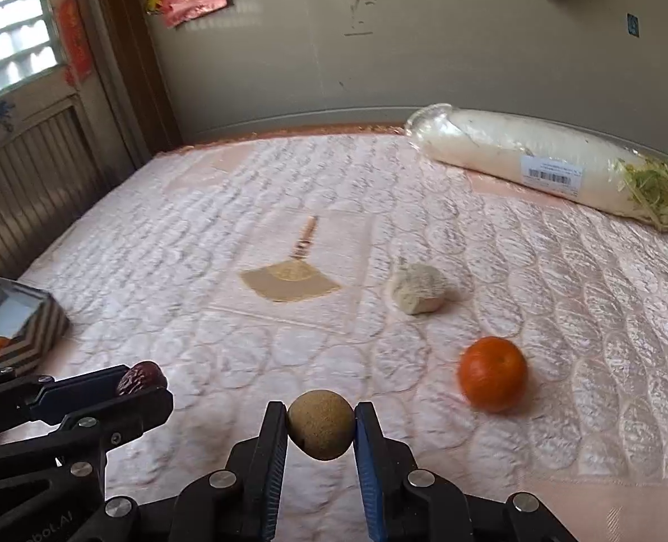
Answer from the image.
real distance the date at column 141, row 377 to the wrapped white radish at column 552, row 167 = 0.35m
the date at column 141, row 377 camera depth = 0.13m
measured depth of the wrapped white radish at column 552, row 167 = 0.26m
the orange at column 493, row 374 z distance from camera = 0.13m
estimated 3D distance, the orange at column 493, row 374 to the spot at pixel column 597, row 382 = 0.08m
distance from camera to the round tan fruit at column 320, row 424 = 0.10m
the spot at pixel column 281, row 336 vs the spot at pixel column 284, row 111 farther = The spot at pixel column 284, row 111
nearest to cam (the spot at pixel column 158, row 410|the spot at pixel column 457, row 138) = The spot at pixel column 158, row 410
